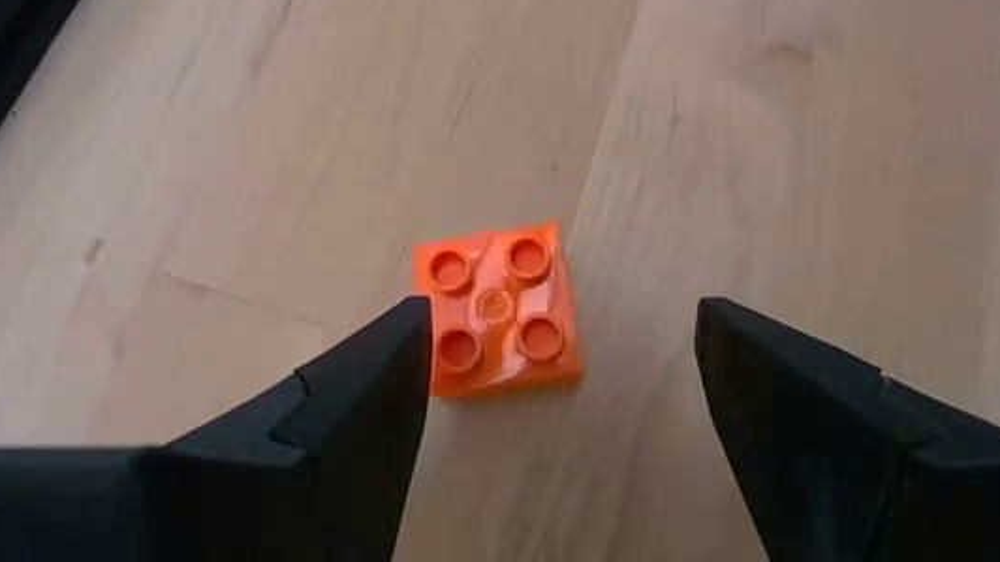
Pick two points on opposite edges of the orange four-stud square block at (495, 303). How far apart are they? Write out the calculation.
Actual size ≈ 3.2 cm
Edge pixels: (485, 231), (508, 390)
Size in the image = √((508 - 485)² + (390 - 231)²) = 161 px
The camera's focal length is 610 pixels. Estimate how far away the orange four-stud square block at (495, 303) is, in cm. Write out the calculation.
Depth = focal length × actual size / size in the image = 610 × 3.2 / 161 = 12.1 cm
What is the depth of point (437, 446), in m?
0.132
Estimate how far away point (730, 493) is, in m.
0.125
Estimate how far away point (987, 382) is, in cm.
12.8
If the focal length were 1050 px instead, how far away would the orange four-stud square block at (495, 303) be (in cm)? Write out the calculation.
Depth = focal length × actual size / size in the image = 1050 × 3.2 / 161 = 20.9 cm
